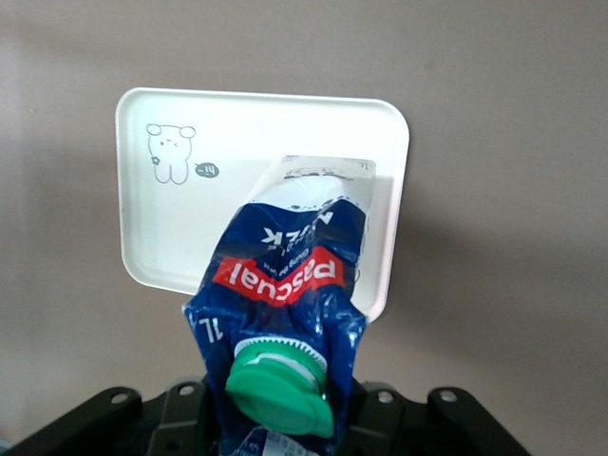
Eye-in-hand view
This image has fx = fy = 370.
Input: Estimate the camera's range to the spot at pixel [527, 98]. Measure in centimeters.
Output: 30.2 centimeters
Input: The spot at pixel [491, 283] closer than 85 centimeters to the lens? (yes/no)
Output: Yes
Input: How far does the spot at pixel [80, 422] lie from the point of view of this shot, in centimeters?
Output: 9.8 centimeters
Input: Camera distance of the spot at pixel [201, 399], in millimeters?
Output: 109 millimeters
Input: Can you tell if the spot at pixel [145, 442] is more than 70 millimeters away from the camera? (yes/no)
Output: Yes
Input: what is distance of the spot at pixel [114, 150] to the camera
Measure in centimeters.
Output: 41.9 centimeters
